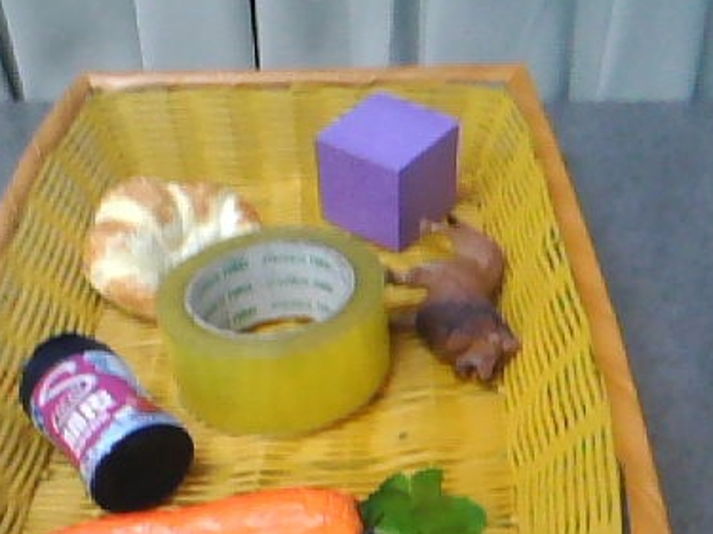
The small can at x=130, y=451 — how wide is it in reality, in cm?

4.2 cm

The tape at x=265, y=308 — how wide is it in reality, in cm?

10.2 cm

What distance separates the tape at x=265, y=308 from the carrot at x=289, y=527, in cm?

17.5 cm

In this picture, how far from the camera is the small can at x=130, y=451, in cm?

37.9 cm

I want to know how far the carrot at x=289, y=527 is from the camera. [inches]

13.8 in

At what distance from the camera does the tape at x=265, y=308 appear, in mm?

496 mm

